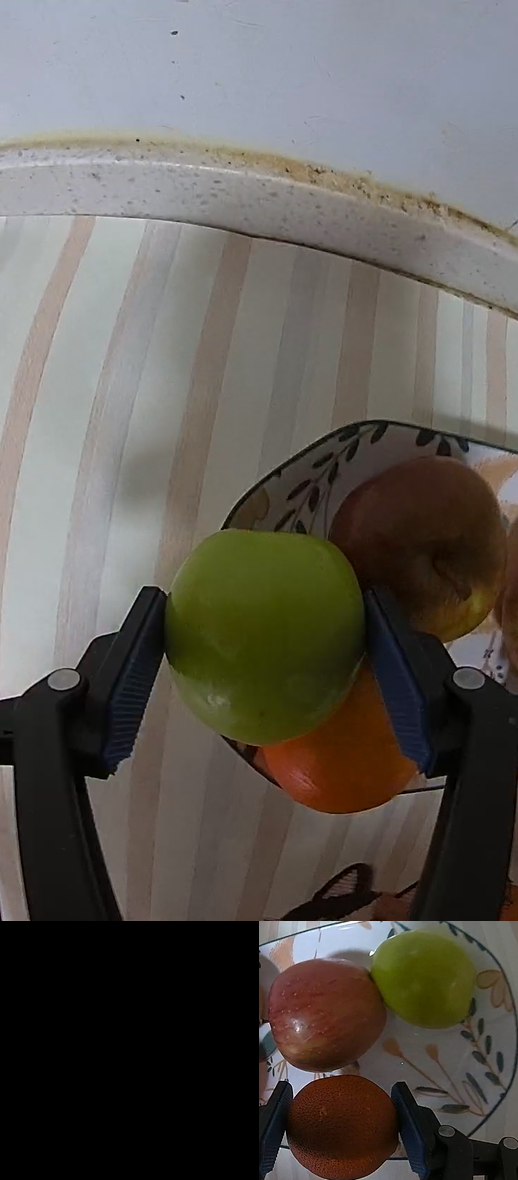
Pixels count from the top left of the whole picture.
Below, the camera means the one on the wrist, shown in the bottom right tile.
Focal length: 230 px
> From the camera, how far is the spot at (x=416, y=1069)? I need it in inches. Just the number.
5.9
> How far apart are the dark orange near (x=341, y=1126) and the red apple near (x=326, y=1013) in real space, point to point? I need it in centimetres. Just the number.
5.2
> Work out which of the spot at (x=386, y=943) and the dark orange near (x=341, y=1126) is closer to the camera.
dark orange near (x=341, y=1126)
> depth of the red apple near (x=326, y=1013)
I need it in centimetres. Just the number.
10.3
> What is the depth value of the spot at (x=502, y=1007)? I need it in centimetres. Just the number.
12.6
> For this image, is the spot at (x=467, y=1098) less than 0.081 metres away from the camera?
no
